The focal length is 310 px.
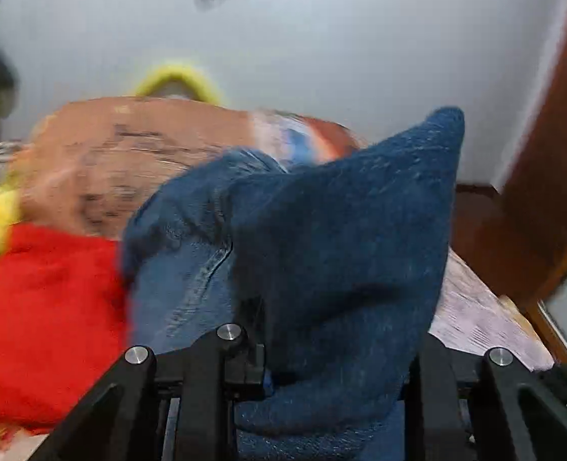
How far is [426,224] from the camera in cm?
6.5

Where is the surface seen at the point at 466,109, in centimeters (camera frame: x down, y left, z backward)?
(-65.8, -101.2, -140.9)

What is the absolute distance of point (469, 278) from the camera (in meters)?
0.429

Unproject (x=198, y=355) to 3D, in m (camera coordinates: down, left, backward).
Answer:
(0.031, 0.022, -0.071)

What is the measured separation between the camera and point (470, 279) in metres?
0.427

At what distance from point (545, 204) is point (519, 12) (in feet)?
3.862

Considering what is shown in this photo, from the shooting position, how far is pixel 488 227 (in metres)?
1.544

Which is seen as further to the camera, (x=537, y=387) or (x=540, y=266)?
(x=540, y=266)

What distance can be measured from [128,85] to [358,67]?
99.9 cm

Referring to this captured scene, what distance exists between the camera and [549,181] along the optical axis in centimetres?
135.7

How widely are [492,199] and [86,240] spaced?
89.47 inches

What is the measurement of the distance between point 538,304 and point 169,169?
1.436 meters

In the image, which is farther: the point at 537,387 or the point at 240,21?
the point at 240,21

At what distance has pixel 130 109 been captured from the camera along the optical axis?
1.585 ft

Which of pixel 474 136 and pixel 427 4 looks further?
pixel 474 136

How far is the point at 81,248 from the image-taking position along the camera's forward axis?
1.117 feet

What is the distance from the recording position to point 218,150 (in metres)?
0.528
